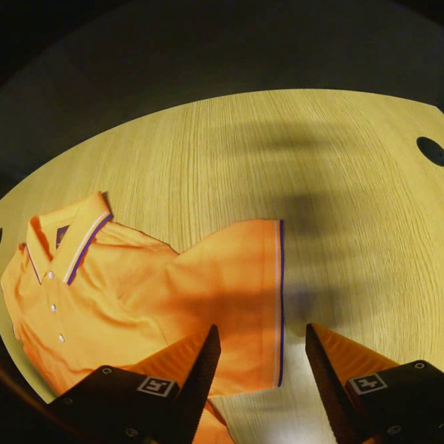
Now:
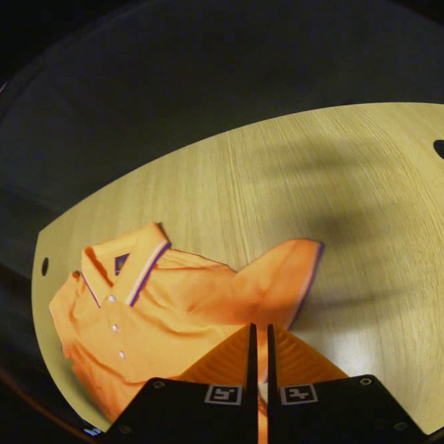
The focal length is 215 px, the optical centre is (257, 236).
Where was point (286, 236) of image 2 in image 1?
[238, 216]
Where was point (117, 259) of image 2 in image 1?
[58, 230]
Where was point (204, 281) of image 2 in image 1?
[141, 261]
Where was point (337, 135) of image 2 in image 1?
[313, 116]
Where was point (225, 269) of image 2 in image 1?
[166, 249]
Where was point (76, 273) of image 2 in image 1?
[22, 246]
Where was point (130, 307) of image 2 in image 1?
[67, 286]
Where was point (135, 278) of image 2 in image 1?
[72, 253]
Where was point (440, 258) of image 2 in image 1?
[411, 259]
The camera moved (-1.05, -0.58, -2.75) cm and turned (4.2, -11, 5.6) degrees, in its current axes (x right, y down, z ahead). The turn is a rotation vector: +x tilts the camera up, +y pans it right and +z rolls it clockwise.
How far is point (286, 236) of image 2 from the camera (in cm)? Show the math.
In image 1: (238, 216)
Lens distortion: small
Without the rotation = (238, 216) rotated by (-4.2, 11, -5.6) degrees = (278, 232)
Parallax in x = 278 - 286 = -8 px, too small to triangulate
Estimated depth ~ 21.0 cm
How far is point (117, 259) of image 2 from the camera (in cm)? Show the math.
In image 1: (58, 230)
Lens distortion: too large to triangulate
Estimated depth ~ 25.4 cm
